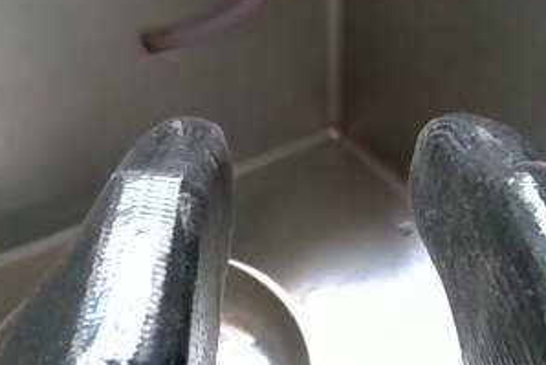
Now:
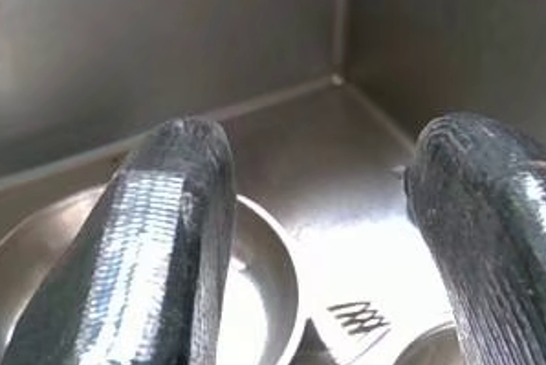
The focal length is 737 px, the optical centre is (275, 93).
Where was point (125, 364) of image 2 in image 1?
on the gripper
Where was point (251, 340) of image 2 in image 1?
out of view
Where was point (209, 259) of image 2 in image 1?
on the gripper
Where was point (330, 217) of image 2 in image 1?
[336, 279]
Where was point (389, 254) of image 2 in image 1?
[398, 316]
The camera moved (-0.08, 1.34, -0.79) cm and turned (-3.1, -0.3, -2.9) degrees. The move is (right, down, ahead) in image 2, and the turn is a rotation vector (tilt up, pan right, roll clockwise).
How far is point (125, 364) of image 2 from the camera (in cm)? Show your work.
Match in image 1: it moves with the camera, so can't triangulate
Estimated depth ≈ 5.6 cm
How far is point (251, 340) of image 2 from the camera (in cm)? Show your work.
Match in image 1: out of view, so can't triangulate
Estimated depth ≈ 39.6 cm
